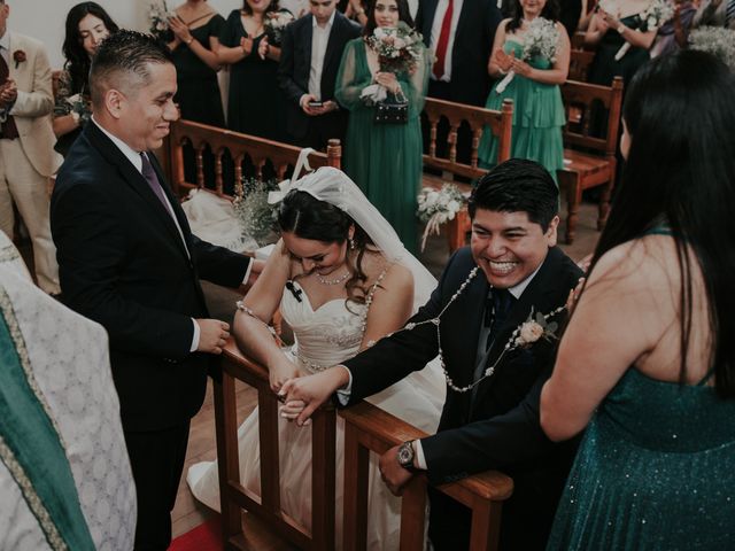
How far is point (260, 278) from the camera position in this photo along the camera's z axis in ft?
9.66

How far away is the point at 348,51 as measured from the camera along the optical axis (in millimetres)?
5352

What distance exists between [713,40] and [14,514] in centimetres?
446

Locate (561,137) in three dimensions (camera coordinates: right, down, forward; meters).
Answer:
(1.38, -0.99, 5.99)

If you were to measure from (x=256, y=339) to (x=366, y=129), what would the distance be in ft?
10.1

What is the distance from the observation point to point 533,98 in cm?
590

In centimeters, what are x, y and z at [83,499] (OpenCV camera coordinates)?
(-51, 40, 150)

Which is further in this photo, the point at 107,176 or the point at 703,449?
the point at 107,176

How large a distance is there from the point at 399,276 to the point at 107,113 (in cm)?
105

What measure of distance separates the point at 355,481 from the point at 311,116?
3.78 meters

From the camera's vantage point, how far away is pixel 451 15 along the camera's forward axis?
6.29 metres

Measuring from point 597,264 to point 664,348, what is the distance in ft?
0.63

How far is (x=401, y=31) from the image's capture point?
5152mm

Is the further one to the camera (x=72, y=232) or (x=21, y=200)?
(x=21, y=200)

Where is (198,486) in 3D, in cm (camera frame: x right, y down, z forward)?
(-67, 83, 332)

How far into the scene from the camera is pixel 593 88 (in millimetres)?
6285

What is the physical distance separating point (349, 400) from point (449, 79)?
4.66m

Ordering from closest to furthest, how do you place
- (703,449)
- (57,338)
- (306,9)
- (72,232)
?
(57,338), (703,449), (72,232), (306,9)

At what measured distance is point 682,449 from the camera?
1.70 m

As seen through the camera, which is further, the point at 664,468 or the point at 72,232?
the point at 72,232

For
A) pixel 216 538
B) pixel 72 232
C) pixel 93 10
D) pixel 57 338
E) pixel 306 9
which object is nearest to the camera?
pixel 57 338

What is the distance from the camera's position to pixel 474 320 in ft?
7.19

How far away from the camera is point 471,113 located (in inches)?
214
